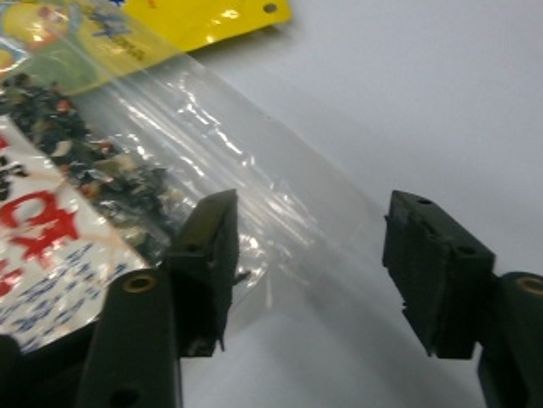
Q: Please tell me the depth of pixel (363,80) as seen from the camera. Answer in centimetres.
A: 18.0
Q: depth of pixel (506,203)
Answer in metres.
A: 0.149
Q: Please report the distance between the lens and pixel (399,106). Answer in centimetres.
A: 17.2
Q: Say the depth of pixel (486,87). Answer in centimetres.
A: 17.2
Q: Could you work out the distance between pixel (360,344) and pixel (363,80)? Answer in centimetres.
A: 12.1
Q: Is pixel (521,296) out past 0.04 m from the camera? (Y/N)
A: Y
